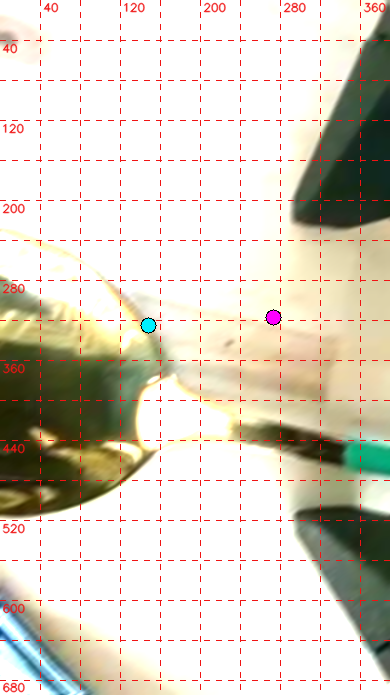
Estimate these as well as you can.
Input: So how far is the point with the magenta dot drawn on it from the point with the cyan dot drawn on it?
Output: About 2.2 centimeters
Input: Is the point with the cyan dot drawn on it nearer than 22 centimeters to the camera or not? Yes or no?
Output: Yes
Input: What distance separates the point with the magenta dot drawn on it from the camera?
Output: About 11.0 centimeters
